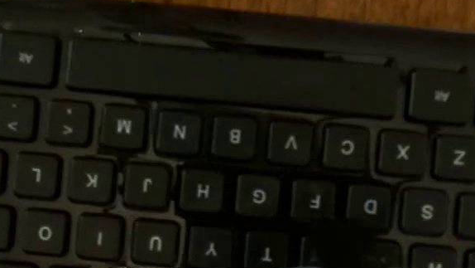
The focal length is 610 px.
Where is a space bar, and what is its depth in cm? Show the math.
Pixel: (112, 66)
Edges: (68, 63), (396, 92)
Apparent size = sqrt((396 - 68)**2 + (92 - 63)**2) = 329 px
Physical size ~ 11.1 cm
Distance from the camera = focal length * physical size / apparent size = 610 * 11.1 / 329 = 20.6 cm
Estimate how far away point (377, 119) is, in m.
0.207
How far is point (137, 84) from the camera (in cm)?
20.5
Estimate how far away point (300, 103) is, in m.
0.204
